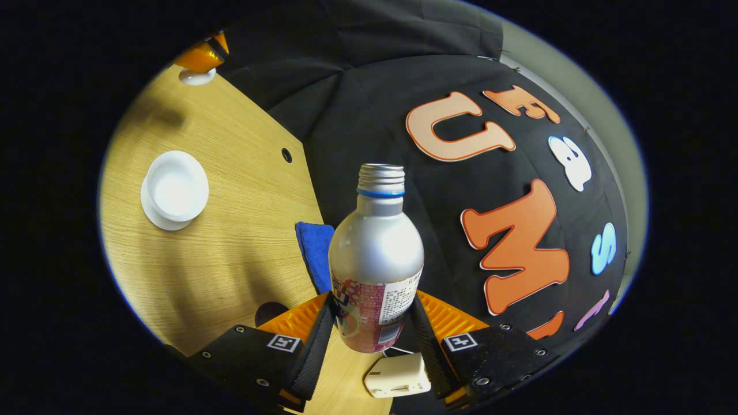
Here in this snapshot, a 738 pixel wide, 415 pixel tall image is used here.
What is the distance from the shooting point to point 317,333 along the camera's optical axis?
0.082 m

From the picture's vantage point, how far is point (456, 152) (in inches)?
19.01

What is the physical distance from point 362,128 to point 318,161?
0.699 ft

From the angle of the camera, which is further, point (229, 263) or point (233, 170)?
point (233, 170)

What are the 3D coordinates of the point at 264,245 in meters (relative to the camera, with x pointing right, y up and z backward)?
(-0.221, -0.078, -0.337)

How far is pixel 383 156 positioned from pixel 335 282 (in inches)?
20.79

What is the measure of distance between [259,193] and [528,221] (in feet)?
2.276

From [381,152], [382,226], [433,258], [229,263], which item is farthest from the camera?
[381,152]

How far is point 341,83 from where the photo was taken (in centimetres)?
63.6

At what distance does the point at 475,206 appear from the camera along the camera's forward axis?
436 mm

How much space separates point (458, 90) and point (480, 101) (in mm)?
109

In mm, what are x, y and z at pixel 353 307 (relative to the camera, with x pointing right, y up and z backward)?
(-11, -68, -102)

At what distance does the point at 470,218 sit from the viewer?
43.6 cm

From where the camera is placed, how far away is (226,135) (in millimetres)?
314

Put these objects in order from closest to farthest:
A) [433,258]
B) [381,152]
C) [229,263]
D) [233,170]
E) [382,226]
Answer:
[382,226] → [229,263] → [233,170] → [433,258] → [381,152]

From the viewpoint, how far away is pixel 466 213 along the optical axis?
1.450 feet

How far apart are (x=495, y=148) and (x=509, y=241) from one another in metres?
0.313

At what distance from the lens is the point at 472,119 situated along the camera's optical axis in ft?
1.609

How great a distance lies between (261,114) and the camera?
19.82 inches

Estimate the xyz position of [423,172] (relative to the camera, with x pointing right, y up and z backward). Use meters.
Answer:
(0.152, 0.129, -0.512)

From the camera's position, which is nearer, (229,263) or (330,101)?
(229,263)
